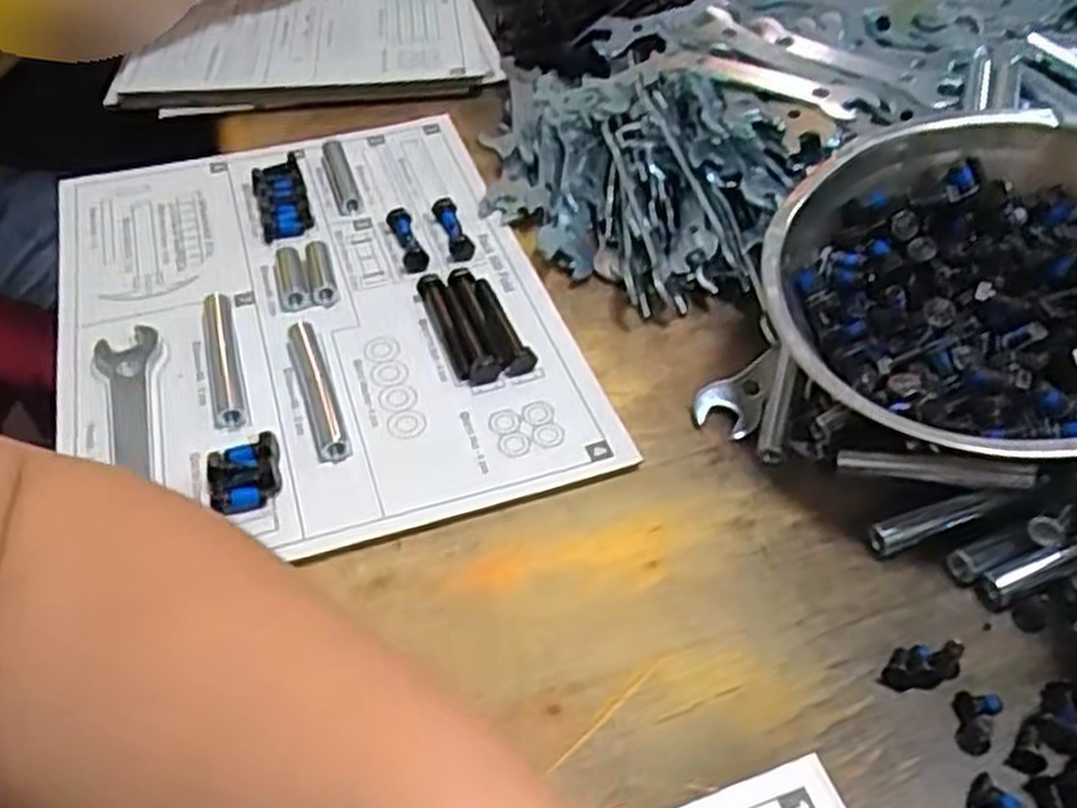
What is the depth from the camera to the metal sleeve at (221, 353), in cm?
49.7
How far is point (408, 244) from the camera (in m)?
0.57
